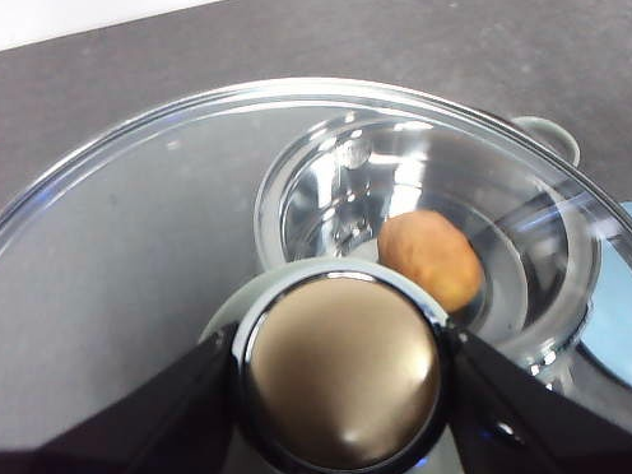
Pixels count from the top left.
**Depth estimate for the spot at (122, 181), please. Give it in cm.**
Approximately 57.5 cm.

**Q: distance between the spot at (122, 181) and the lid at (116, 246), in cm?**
7.0 cm or so.

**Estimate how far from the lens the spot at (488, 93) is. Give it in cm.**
It's 67.2 cm away.

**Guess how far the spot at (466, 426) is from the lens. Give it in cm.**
About 10.6 cm.

